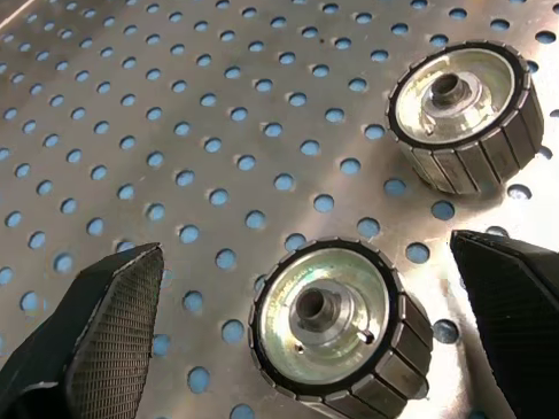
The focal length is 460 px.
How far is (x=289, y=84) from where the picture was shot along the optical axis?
0.163 meters

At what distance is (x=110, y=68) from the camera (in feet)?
0.619

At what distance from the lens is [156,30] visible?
0.636 feet

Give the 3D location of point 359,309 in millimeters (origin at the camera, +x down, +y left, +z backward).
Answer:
(21, -17, -95)

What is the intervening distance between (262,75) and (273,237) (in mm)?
67

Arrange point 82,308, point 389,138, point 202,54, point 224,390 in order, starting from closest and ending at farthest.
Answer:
point 82,308 → point 224,390 → point 389,138 → point 202,54

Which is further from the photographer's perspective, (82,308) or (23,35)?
(23,35)

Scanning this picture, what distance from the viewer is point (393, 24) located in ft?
0.542

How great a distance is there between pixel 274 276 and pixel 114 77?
0.125m

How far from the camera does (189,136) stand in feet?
0.532

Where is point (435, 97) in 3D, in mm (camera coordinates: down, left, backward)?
(-29, -40, -115)

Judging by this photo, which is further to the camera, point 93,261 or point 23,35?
point 23,35

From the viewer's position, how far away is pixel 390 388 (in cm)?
9.4

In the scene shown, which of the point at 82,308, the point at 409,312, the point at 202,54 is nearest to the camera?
the point at 82,308

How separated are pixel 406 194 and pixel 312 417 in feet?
0.215

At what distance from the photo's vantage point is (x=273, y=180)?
14.6cm

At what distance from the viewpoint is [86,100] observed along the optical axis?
183 millimetres

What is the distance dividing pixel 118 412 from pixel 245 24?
0.155 m

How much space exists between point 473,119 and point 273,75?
80mm

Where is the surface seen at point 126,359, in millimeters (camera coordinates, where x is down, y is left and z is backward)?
(27, 27, -82)

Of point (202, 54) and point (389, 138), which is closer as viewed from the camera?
point (389, 138)

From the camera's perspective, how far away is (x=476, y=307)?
104 mm

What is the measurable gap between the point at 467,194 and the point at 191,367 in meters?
0.090
